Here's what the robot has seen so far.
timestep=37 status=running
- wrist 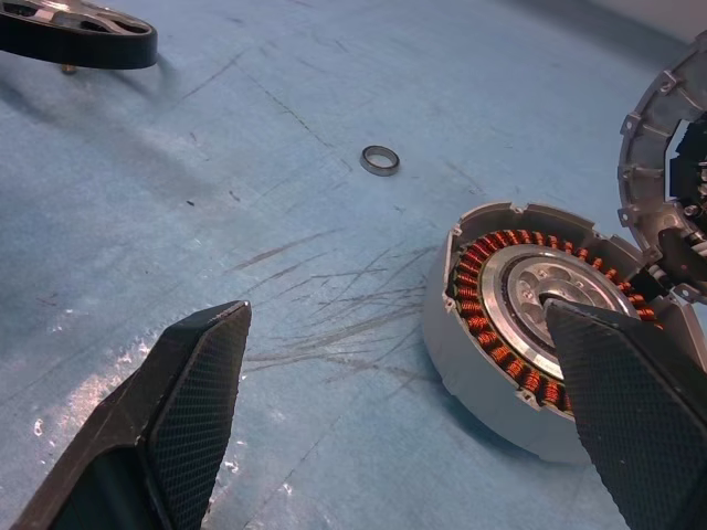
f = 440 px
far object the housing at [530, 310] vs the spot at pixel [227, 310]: The housing at [530, 310]
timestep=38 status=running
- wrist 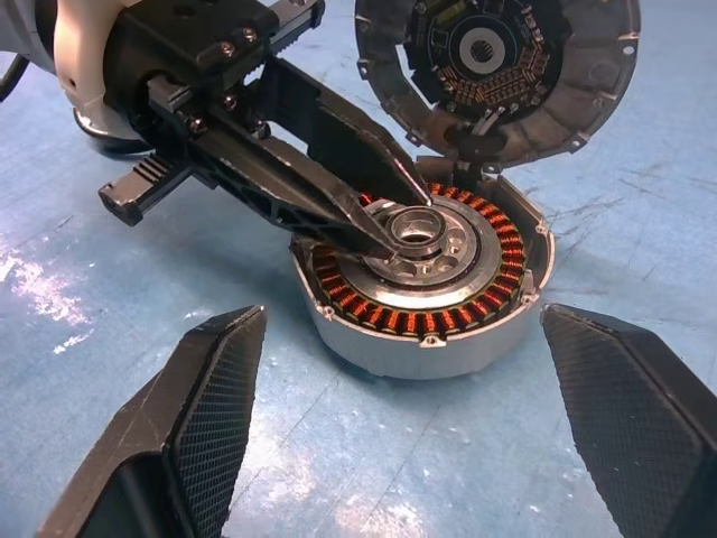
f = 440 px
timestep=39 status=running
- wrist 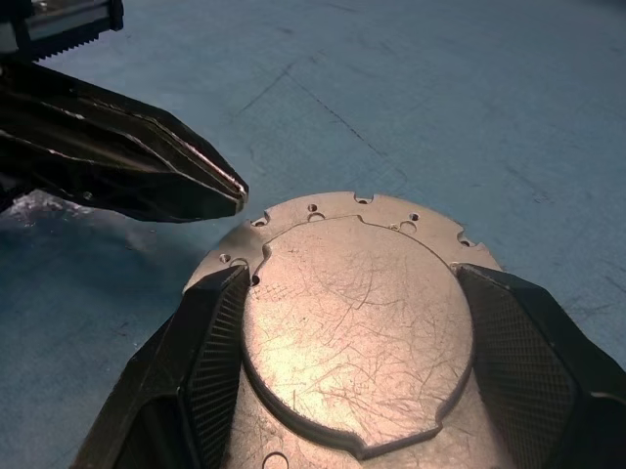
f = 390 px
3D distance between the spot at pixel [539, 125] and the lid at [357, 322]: 18 cm
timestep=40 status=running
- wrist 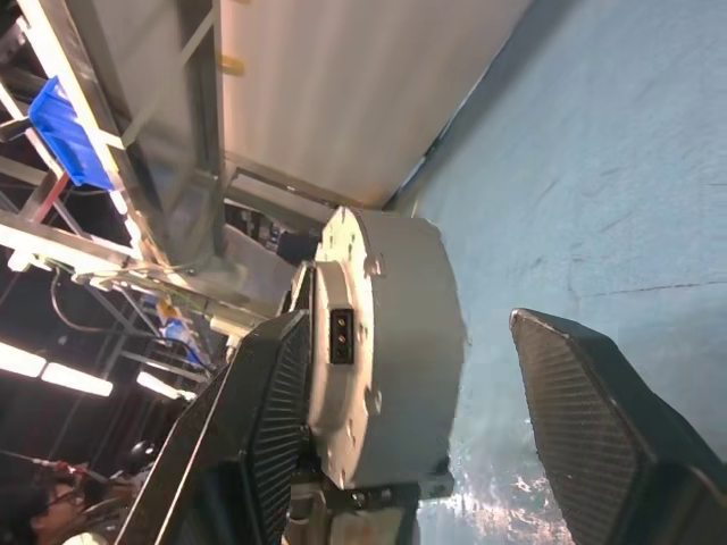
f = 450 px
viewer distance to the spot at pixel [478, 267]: 41 cm
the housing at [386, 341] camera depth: 9 cm
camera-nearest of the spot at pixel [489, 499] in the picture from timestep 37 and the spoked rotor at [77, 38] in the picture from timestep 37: The spot at pixel [489, 499] in the picture from timestep 37
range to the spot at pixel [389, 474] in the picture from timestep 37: 16 cm
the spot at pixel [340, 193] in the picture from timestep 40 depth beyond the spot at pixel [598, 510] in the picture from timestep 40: 95 cm
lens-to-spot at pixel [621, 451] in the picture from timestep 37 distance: 7 cm
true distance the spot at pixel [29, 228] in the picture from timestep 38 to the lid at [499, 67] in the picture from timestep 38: 24 cm
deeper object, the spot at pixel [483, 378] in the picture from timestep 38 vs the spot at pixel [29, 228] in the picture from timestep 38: The spot at pixel [29, 228] in the picture from timestep 38
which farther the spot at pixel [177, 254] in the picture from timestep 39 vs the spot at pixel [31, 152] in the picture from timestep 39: The spot at pixel [177, 254] in the picture from timestep 39
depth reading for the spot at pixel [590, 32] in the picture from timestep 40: 36 cm
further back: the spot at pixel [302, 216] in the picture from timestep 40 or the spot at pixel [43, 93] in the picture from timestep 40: The spot at pixel [302, 216] in the picture from timestep 40
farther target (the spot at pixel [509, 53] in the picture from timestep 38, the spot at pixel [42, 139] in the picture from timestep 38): The spot at pixel [42, 139] in the picture from timestep 38
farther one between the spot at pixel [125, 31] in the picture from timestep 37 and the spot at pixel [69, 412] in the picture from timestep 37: The spot at pixel [125, 31] in the picture from timestep 37
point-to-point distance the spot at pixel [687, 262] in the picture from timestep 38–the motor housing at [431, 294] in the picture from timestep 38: 12 cm
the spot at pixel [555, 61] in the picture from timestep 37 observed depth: 42 cm
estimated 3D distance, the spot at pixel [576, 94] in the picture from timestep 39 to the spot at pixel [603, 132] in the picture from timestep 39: 4 cm
